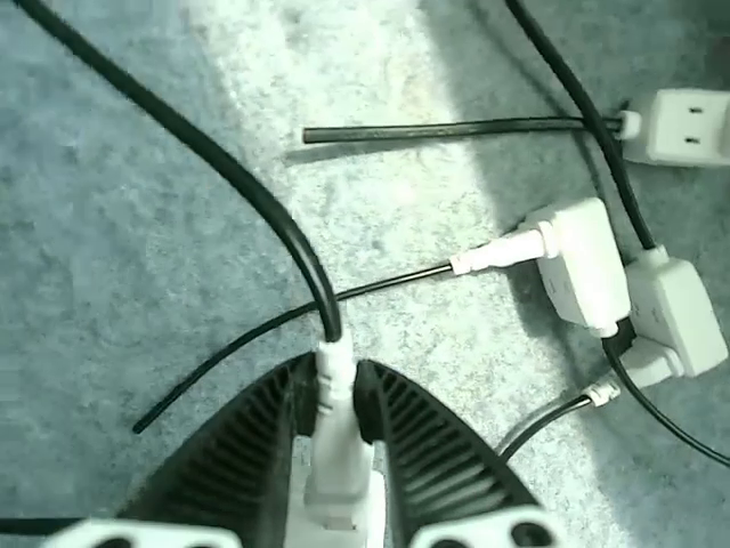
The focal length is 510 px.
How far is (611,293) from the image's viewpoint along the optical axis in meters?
0.194

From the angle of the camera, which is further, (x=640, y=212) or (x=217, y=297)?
(x=640, y=212)

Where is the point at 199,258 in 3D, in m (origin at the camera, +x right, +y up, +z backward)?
(-0.064, 0.006, -0.185)

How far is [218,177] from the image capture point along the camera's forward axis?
0.184m

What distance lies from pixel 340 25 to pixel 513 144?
82 millimetres

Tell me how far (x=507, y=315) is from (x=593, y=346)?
0.045 m

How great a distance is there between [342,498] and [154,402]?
9.4 centimetres

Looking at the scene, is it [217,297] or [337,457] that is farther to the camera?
[217,297]

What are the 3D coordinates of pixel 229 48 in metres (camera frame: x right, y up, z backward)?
(-0.052, 0.079, -0.181)

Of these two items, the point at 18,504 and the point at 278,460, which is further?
the point at 18,504

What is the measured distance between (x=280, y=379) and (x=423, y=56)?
0.462ft

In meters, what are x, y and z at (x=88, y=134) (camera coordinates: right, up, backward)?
(-0.096, 0.047, -0.172)

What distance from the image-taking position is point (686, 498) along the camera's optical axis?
25.0cm

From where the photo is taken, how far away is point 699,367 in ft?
0.682

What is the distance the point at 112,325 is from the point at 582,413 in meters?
0.196

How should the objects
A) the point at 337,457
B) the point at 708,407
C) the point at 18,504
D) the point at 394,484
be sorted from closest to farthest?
the point at 394,484 → the point at 337,457 → the point at 18,504 → the point at 708,407

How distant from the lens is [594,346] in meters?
0.229

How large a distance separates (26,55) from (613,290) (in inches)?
8.55

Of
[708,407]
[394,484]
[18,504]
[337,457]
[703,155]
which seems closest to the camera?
[394,484]

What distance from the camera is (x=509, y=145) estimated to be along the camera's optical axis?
0.210m

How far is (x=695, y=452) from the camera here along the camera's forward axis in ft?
0.818

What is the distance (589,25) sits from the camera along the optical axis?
21.4 centimetres

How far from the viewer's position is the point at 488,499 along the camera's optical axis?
0.271 ft
